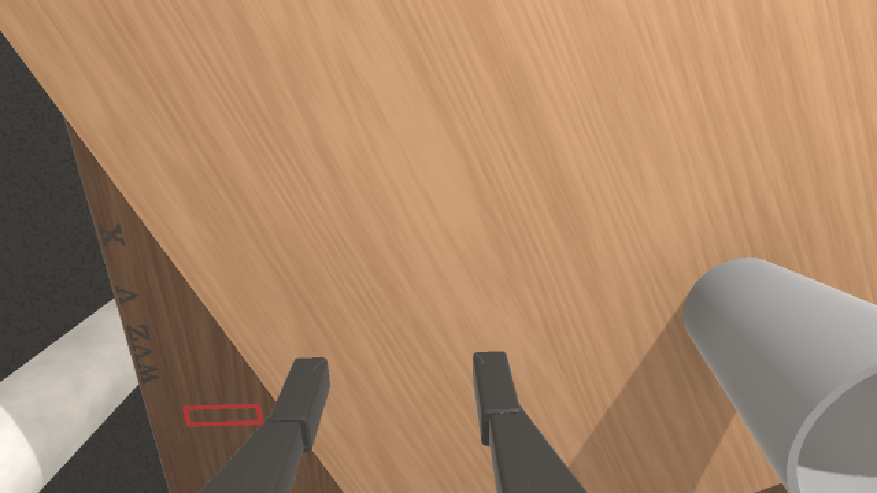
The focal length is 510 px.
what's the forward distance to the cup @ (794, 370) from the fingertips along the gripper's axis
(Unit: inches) 0.8 in
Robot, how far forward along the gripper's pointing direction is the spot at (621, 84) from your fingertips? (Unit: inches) 3.9 in
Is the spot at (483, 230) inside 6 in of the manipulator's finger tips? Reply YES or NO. YES
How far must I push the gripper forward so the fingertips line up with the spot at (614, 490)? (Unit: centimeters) 9.5 cm
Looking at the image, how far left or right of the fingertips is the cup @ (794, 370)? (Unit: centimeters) 12.1 cm to the right
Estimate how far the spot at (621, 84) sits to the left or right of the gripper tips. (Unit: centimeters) 8.4 cm to the right
